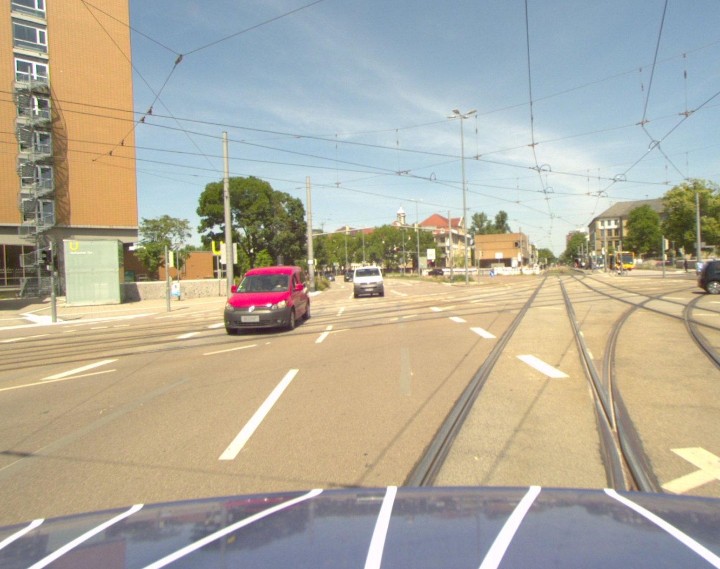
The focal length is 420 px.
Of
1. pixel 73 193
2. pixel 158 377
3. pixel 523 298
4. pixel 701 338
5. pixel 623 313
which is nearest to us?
pixel 158 377

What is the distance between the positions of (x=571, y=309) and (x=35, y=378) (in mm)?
14037

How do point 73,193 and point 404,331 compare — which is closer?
point 404,331

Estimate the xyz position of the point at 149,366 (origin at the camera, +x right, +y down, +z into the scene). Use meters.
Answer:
(-3.89, 1.53, 8.38)

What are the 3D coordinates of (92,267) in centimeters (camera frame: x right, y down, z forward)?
(-1645, -112, 2796)

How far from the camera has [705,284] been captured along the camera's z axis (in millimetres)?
16884

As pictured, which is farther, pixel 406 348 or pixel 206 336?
pixel 206 336

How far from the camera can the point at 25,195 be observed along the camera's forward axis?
145ft

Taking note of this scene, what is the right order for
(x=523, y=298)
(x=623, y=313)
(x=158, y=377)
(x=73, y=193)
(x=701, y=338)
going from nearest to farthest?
(x=158, y=377) < (x=701, y=338) < (x=623, y=313) < (x=523, y=298) < (x=73, y=193)

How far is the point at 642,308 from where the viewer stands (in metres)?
13.7

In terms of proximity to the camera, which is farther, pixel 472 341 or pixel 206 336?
pixel 206 336

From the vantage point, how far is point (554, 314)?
12.6m

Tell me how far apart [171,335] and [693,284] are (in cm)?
2029

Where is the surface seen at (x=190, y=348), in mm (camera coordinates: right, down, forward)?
(-3955, 1508, 10502)

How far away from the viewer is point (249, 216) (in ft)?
259

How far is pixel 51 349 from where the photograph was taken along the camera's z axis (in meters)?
11.4

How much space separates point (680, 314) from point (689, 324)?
195 cm

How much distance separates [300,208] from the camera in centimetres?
7861

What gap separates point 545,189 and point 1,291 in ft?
172

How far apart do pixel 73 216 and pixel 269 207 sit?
31.3m

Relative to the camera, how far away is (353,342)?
380 inches

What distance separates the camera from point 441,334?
10.1 m

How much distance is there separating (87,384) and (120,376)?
48 centimetres
